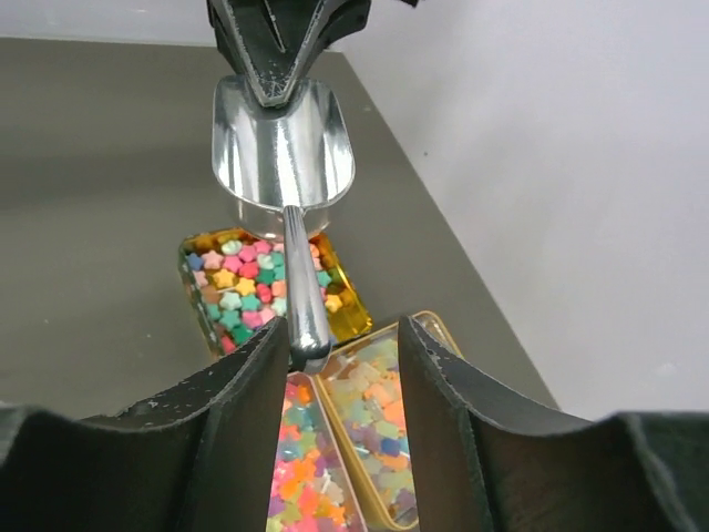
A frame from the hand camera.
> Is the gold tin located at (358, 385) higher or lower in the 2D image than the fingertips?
lower
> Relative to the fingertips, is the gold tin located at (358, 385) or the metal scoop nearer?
metal scoop
